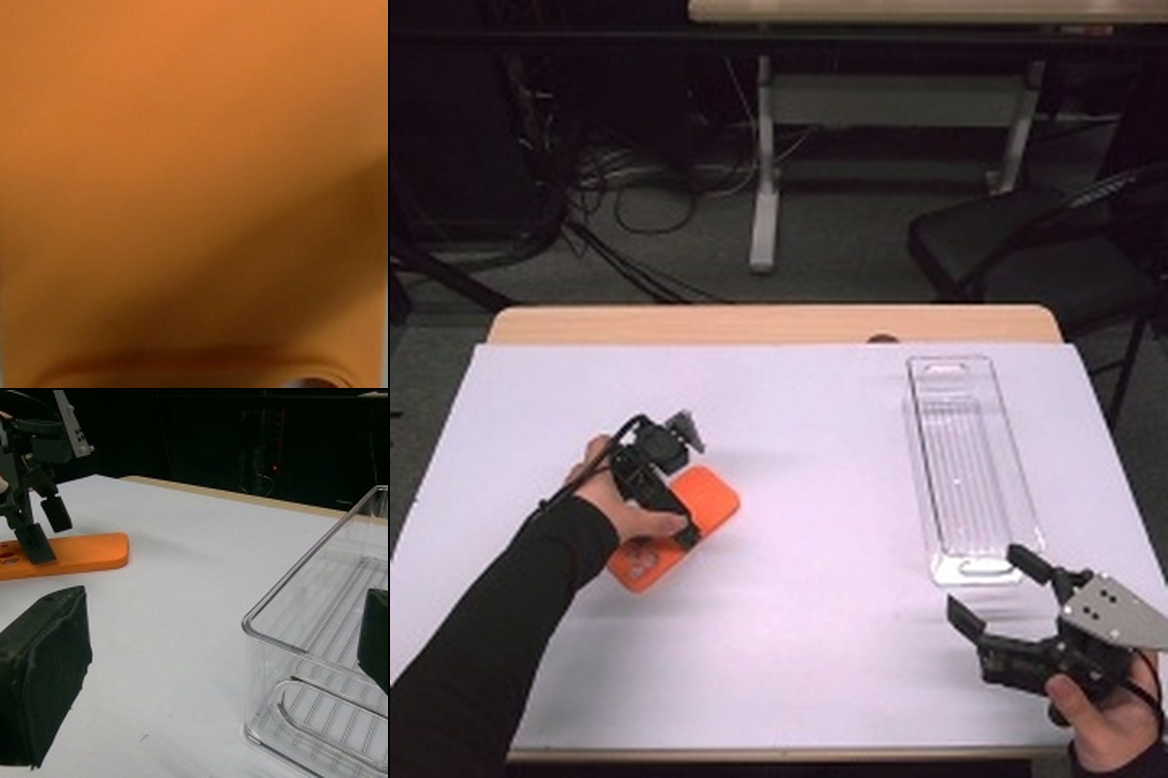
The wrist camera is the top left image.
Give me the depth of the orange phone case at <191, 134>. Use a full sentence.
The z-distance from the camera to the orange phone case at <191, 134> is 0.086 metres.
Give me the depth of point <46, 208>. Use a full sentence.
The z-distance from the camera to point <46, 208> is 0.096 metres.
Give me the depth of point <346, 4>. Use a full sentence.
The z-distance from the camera to point <346, 4> is 0.085 metres.
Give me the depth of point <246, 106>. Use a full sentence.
The z-distance from the camera to point <246, 106> is 0.086 metres.
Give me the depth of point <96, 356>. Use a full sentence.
The z-distance from the camera to point <96, 356> is 0.103 metres.
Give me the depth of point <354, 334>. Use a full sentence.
The z-distance from the camera to point <354, 334> is 0.109 metres.
